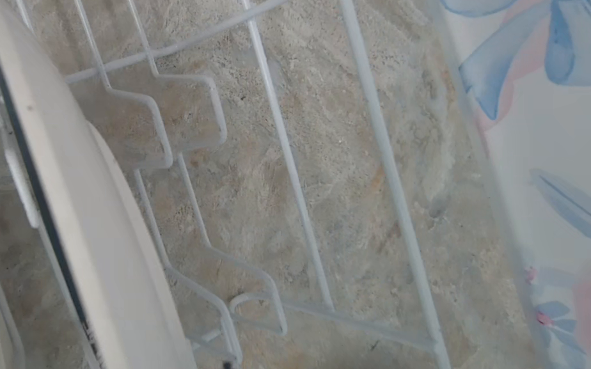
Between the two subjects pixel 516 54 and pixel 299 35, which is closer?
pixel 299 35

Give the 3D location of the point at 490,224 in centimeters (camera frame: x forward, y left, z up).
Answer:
(41.6, -15.7, -3.0)

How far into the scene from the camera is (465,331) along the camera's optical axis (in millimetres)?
403

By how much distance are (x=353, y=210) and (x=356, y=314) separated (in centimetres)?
6.9

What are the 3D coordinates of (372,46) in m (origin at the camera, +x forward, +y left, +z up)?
(0.329, -0.052, 0.095)

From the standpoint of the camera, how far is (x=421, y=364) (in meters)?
0.372

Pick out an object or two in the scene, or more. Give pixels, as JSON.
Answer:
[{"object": "on-edge plate", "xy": [77, 192]}]

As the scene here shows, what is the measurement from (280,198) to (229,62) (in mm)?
88

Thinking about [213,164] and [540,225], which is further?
[540,225]

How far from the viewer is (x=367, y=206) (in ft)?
1.088

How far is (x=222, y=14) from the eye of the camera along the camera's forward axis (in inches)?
9.98

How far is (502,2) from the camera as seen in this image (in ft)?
1.201

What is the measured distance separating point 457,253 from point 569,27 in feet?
0.569

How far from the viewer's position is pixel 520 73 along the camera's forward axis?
386mm

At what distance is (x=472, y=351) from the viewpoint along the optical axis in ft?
1.346

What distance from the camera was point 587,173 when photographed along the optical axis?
0.396 metres

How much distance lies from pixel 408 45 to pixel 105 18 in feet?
0.756
